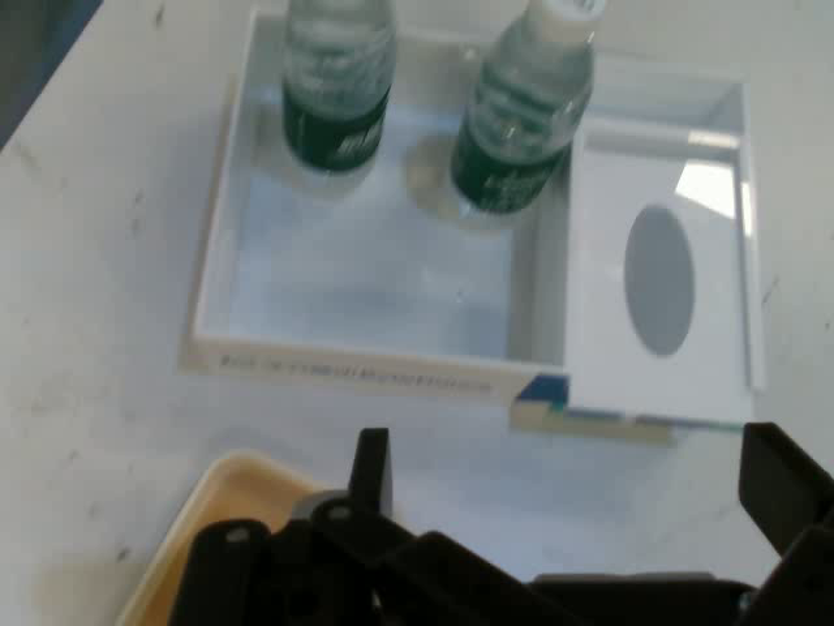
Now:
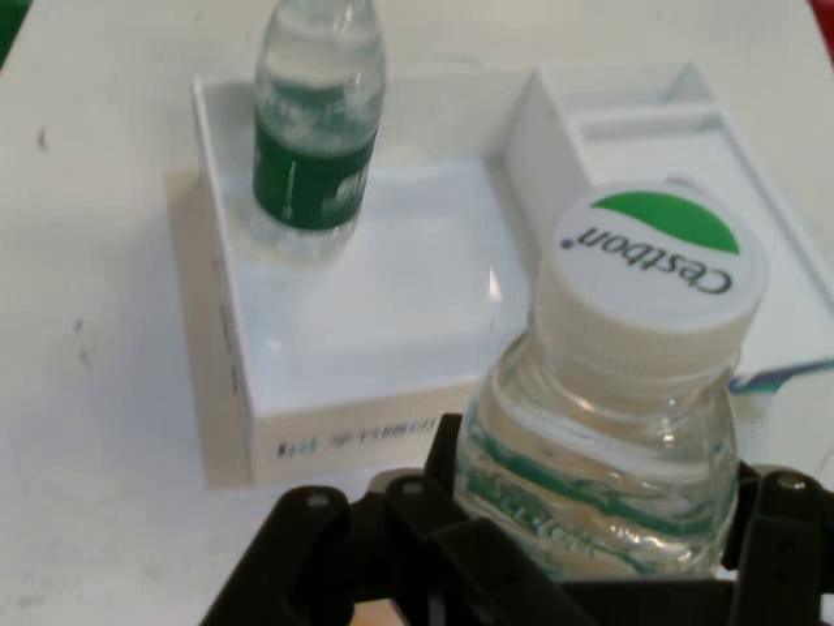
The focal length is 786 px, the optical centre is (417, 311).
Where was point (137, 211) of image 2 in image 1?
[207, 104]
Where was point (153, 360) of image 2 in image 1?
[179, 241]
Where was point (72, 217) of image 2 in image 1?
[154, 96]
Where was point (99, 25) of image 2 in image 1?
out of view
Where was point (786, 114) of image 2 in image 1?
out of view
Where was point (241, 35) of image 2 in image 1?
out of view
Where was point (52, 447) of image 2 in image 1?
[84, 290]
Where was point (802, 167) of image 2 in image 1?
out of view
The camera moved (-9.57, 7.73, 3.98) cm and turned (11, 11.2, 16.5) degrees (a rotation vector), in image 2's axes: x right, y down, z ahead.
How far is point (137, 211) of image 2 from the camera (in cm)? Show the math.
In image 1: (207, 104)
Lens distortion: small
With the camera's turn undone = (207, 104) rotated by (-11, -11.2, -16.5) degrees = (8, 342)
Disparity in y = 342 − 211 = 131 px
Pixels from centre = 342 − 311 = 31 px
Depth = (focal length × move down − pixels from centre × move ahead) / disparity = (786 × 7.73 − 31 × 3.98) / 131 = (6075.78 − 123.38) / 131 = 5952.4 / 131 = 45.4 cm
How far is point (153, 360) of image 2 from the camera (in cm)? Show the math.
In image 1: (179, 241)
Lens distortion: small
With the camera's turn undone = (179, 241) rotated by (-11, -11.2, -16.5) degrees = (8, 492)
Disparity in x = 8 − 153 = -145 px
Pixels from centre = 8 − 417 = -409 px
Depth = (focal length × move right − pixels from centre × move ahead) / disparity = (786 × (-9.57) − (-409) × 3.98) / (-145) = (-7522.02 − (-1627.82)) / (-145) = -5894.2 / (-145) = 40.6 cm
